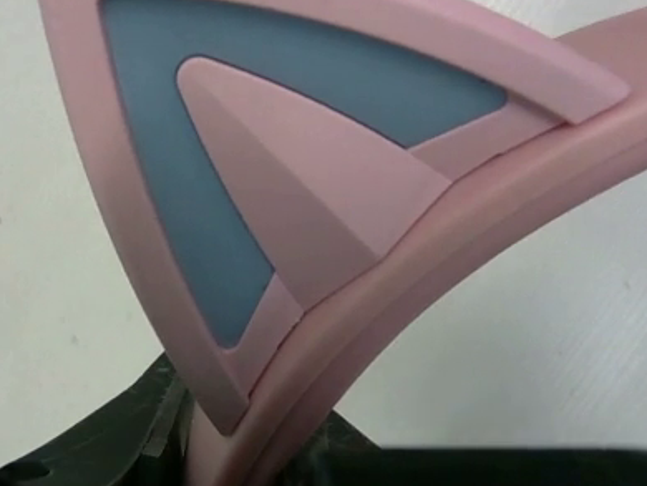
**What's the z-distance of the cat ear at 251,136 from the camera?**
Approximately 6.4cm.

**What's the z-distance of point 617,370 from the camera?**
Approximately 36.4cm.

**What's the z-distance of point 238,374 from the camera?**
Approximately 7.1cm.

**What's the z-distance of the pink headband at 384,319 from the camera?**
Approximately 6.8cm.

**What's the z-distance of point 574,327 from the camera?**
Approximately 36.4cm.

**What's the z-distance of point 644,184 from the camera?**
Approximately 37.0cm.

